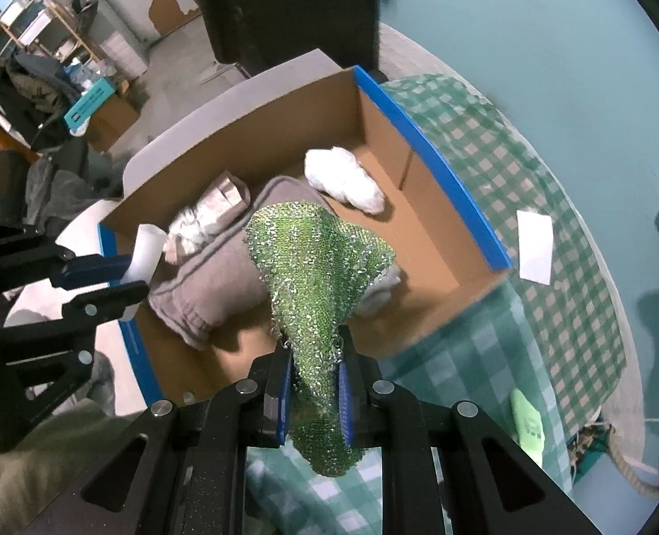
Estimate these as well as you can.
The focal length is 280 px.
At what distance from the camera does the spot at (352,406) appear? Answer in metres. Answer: Roughly 0.070 metres.
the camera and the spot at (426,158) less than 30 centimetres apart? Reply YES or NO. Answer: YES
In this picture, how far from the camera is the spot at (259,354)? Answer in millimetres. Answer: I'd estimate 274 millimetres.
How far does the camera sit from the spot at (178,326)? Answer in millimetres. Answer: I'd say 221 millimetres.
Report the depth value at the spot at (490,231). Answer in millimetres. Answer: About 168 millimetres.
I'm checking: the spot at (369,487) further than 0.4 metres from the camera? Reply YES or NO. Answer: NO
